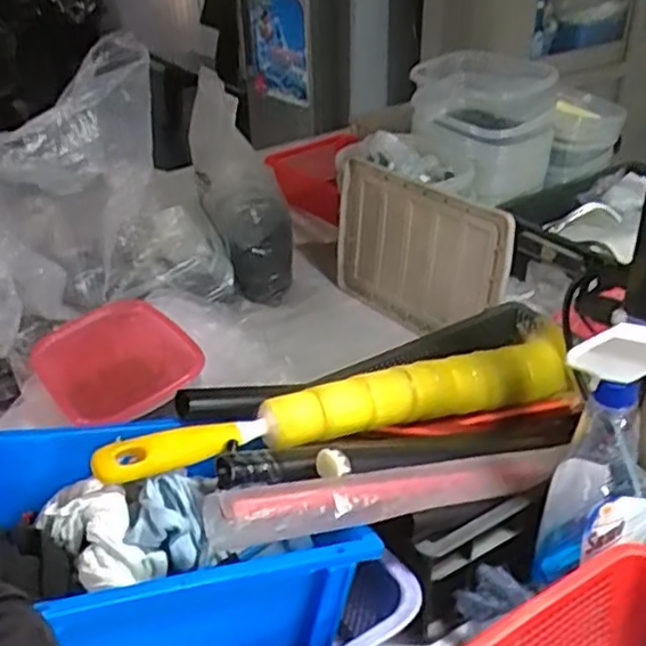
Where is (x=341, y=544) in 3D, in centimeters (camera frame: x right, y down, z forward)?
(1.3, 15.8, 53.2)

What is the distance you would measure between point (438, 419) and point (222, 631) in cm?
33.5

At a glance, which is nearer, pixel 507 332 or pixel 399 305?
pixel 507 332

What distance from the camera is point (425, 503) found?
0.571 metres

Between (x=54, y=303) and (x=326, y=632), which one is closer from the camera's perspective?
(x=326, y=632)

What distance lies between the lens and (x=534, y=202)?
1.243 meters

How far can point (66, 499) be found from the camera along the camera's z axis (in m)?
0.558

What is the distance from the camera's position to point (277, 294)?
1.178 metres

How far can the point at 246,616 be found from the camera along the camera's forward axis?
0.507 meters

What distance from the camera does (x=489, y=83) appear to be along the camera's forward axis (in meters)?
1.360

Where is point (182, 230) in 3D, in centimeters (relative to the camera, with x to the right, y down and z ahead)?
(-19.7, -12.9, 104.0)

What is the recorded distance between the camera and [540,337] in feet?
2.846

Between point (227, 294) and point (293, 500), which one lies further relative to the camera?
point (227, 294)

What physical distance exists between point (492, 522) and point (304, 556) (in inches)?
6.87

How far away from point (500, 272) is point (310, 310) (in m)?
0.313

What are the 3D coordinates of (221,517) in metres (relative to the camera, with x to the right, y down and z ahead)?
(-0.068, 0.130, 0.496)

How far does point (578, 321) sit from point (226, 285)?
58.3 cm

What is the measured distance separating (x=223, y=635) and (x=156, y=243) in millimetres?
611

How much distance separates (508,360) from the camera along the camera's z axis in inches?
32.21

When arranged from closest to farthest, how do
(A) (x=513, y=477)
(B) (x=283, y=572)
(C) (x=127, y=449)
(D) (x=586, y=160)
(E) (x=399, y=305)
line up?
1. (B) (x=283, y=572)
2. (C) (x=127, y=449)
3. (A) (x=513, y=477)
4. (E) (x=399, y=305)
5. (D) (x=586, y=160)

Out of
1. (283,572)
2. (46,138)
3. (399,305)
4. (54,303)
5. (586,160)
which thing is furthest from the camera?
(586,160)

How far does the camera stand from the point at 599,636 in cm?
57.5

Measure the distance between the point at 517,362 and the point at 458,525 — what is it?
283 mm
